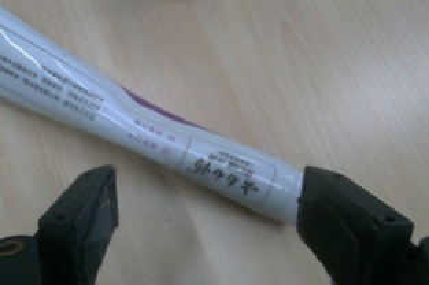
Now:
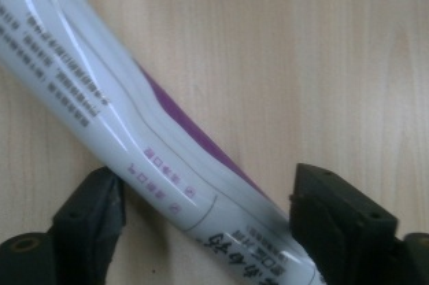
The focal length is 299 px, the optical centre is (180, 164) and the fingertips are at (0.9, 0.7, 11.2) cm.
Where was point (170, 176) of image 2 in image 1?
[155, 132]
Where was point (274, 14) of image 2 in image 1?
[194, 33]
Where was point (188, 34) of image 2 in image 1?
[141, 60]
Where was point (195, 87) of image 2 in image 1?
[156, 89]
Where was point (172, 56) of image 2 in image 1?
[134, 75]
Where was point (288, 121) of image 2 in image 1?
[228, 95]
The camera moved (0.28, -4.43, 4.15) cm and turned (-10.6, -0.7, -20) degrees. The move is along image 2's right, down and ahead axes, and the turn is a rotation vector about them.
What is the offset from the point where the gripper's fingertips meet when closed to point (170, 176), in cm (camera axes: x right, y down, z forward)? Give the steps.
Match in image 1: (155, 132)
Lens distortion: small
With the camera's turn undone = (155, 132) rotated by (10.6, 0.7, 20) degrees = (180, 69)
Shift in y = 69 - 176 = -107 px
Pixels from centre = 69 - 164 = -95 px
Depth = (focal length * move down - pixels from centre * move ahead) / shift = (299 * (-4.43) - (-95) * 4.15) / (-107) = (-1324.57 - (-394.25)) / (-107) = -930.32 / (-107) = 8.7 cm
Right of the camera = (x - centre x) * depth / focal length = (170 - 180) * 8.7 / 299 = -0.3 cm
Down from the camera = (y - centre y) * depth / focal length = (176 - 164) * 8.7 / 299 = 0.3 cm
From the fingertips = (right, down, depth) - fingertips = (-0.3, 0.3, 8.7) - (0.9, 0.7, 11.2) = (-1.2, -0.4, -2.5) cm
If I closed now, would that point be between the fingertips? maybe
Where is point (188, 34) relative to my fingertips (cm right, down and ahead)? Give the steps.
Match in image 1: (141, 60)
Lens distortion: small
With the camera's turn undone = (141, 60) rotated by (10.6, 0.7, 20) degrees = (193, -13)
Shift in y = -13 - 34 = -47 px
Pixels from centre = -13 - 164 = -177 px
Depth = (focal length * move down - pixels from centre * move ahead) / shift = (299 * (-4.43) - (-177) * 4.15) / (-47) = (-1324.57 - (-734.55)) / (-47) = -590.02 / (-47) = 12.6 cm
Right of the camera = (x - centre x) * depth / focal length = (188 - 180) * 12.6 / 299 = 0.3 cm
Down from the camera = (y - centre y) * depth / focal length = (34 - 164) * 12.6 / 299 = -5.5 cm
From the fingertips = (right, down, depth) - fingertips = (0.3, -5.5, 12.6) - (0.9, 0.7, 11.2) = (-0.6, -6.2, 1.4) cm
If I closed now, would that point be between the fingertips? no
